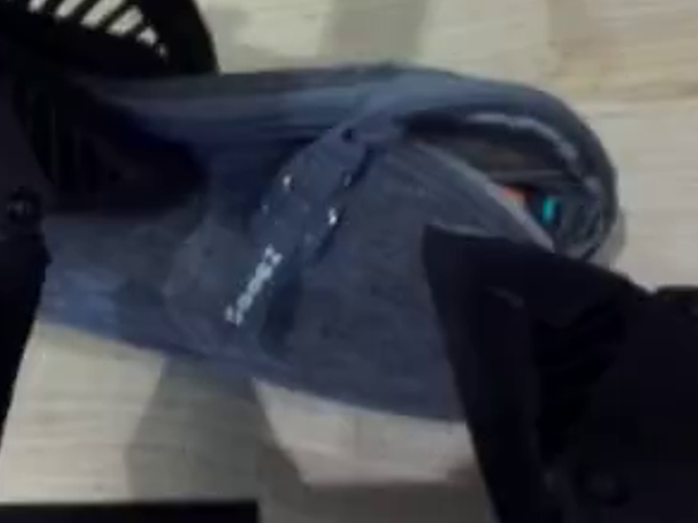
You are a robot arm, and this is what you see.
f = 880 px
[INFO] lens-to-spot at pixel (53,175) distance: 0.189 meters
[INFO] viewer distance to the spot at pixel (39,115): 0.187 meters
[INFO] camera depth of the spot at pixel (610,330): 0.146 meters
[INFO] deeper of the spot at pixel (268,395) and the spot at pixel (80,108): the spot at pixel (268,395)
